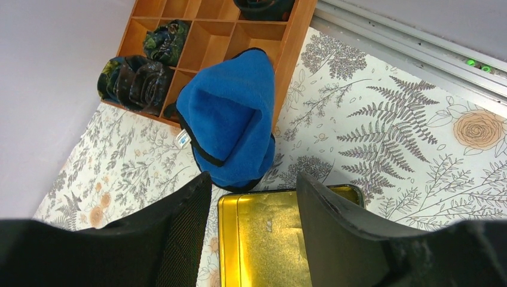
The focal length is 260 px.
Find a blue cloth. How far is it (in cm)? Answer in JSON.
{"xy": [226, 98], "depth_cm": 29.3}
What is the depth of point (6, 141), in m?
0.497
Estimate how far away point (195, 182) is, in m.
0.124
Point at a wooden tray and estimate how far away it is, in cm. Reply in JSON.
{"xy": [211, 20], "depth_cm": 39.3}
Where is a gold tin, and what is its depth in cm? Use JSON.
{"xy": [263, 251], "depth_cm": 34.1}
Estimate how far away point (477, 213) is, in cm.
25.3
